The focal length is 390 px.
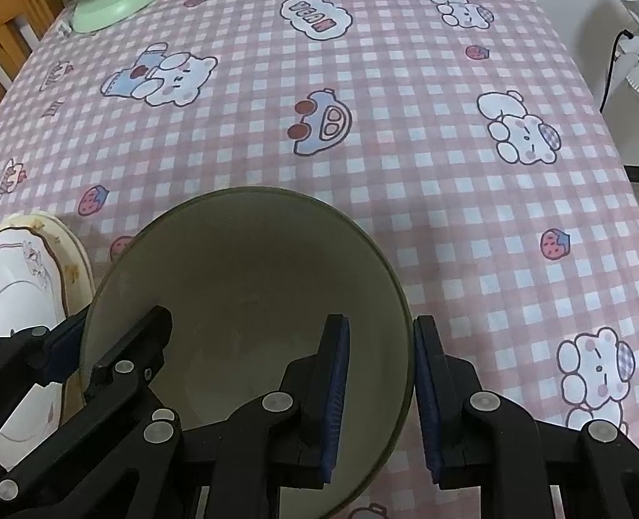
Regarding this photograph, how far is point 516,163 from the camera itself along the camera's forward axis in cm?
25.4

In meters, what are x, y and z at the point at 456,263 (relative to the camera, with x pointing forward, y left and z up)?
(0.232, -0.085, -0.003)

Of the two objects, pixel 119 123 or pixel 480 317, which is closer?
pixel 480 317

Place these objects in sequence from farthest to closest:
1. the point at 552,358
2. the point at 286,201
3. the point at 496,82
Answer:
the point at 496,82, the point at 552,358, the point at 286,201

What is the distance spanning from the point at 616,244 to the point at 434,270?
0.144 metres

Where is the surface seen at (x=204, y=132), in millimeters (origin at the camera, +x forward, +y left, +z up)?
(293, 96, 100)

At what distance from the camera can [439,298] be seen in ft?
0.737

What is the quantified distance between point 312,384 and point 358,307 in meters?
0.051

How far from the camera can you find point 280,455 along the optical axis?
0.071m

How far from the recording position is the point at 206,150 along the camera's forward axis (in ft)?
0.935

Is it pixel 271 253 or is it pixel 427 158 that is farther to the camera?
pixel 427 158

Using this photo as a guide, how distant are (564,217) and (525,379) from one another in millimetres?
120

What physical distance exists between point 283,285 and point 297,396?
0.072 meters

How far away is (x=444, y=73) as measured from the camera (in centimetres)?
29.5

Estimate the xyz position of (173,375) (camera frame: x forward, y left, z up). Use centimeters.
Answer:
(15.0, 6.2, -4.9)

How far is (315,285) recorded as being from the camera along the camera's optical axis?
148 millimetres

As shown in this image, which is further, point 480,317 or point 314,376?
point 480,317

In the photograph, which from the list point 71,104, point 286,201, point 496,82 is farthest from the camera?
point 71,104

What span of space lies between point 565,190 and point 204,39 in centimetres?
37.0

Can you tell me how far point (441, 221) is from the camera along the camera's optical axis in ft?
0.799

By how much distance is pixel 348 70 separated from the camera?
0.305m

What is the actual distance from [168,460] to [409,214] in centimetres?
21.6

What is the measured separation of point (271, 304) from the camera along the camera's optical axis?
0.156m
